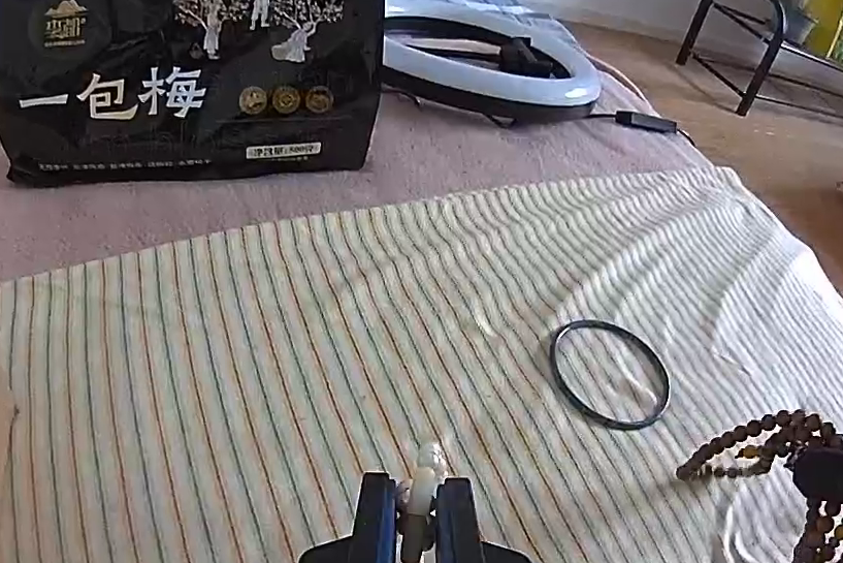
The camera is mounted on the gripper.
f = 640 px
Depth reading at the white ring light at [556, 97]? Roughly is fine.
About 19 inches
